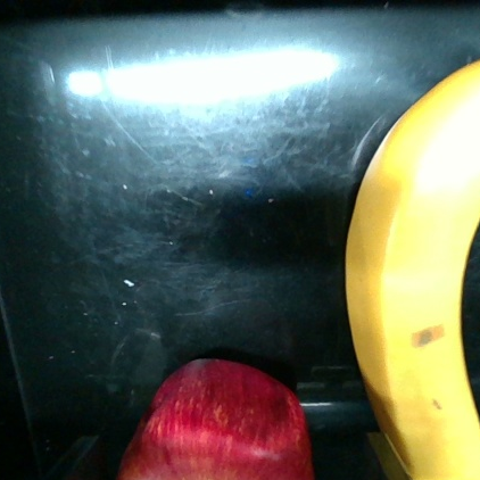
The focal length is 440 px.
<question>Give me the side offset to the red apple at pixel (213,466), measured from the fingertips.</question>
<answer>left 0.2 inches</answer>
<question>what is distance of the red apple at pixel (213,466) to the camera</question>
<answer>approximately 5.3 inches</answer>
